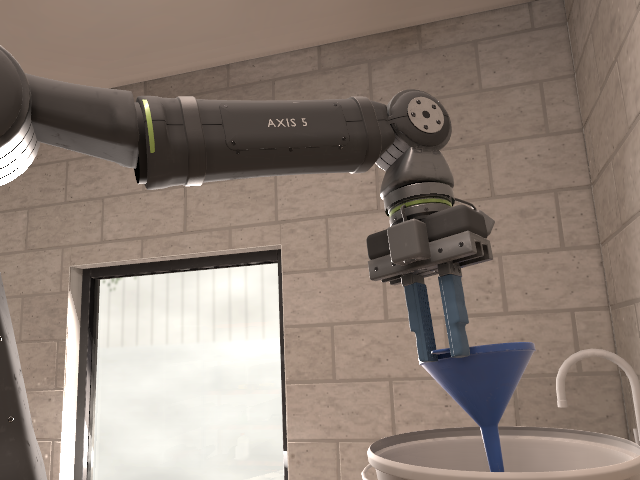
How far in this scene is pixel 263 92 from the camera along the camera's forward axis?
2.496m

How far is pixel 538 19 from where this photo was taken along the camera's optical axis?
2.188m

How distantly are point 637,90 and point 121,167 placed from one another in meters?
2.184

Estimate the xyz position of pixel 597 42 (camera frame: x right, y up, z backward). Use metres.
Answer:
(0.885, 0.630, -1.731)

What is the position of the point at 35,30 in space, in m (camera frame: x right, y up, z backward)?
(-1.181, 0.869, -2.254)

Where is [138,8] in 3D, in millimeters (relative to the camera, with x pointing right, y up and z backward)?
(-716, 913, -2142)

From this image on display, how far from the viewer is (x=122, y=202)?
2611mm

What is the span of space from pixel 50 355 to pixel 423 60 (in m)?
2.174

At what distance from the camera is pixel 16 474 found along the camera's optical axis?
1.164ft

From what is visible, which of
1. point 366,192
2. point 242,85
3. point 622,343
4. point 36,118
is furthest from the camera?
point 242,85

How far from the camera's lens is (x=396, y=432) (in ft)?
6.757

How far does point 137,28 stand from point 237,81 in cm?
48.7

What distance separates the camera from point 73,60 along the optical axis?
2.491 m

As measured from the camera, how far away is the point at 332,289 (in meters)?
2.234

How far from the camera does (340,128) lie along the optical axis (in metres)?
0.509

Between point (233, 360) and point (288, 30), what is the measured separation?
265.5 cm

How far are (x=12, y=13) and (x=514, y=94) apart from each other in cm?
200.9

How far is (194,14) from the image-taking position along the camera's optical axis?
2.196 meters

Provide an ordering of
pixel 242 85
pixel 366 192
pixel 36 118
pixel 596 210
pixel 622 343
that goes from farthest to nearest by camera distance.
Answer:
pixel 242 85, pixel 366 192, pixel 596 210, pixel 622 343, pixel 36 118

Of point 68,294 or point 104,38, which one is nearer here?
point 104,38

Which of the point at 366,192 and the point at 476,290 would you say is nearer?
the point at 476,290

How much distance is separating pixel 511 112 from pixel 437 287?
29.70 inches

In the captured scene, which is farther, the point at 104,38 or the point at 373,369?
the point at 104,38
